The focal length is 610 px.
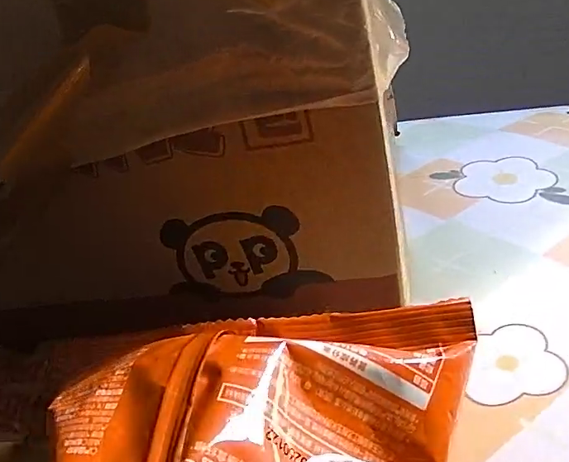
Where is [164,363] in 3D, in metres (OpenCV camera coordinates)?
(-0.024, 0.026, 0.120)

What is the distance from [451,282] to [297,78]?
0.118m

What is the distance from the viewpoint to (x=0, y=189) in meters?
0.198

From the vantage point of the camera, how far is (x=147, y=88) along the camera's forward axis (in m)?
0.175

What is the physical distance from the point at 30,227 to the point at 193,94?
0.268 ft

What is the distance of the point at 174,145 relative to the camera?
0.187 m

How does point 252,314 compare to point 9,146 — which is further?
point 252,314

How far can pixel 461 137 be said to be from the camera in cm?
37.5

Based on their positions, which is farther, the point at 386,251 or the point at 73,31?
the point at 386,251

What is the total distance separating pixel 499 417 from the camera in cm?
18.0

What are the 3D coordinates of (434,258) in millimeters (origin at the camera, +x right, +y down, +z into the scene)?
(65, 11, 265)

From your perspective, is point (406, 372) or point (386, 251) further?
point (386, 251)

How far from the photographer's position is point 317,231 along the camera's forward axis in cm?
19.6

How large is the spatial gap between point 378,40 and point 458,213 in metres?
0.148

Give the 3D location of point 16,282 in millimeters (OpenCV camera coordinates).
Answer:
(-105, 17, 225)

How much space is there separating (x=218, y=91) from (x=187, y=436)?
0.105 m

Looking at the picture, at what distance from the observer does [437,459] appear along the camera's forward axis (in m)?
0.112

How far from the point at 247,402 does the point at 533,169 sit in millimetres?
263

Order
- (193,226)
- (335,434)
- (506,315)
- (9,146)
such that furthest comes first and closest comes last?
(506,315) > (193,226) > (9,146) > (335,434)

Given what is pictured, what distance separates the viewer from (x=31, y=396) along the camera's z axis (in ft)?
0.636

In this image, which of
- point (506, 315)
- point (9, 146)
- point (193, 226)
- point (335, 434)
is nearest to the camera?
point (335, 434)

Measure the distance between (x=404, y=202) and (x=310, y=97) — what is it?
0.503 ft

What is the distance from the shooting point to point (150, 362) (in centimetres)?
12.1
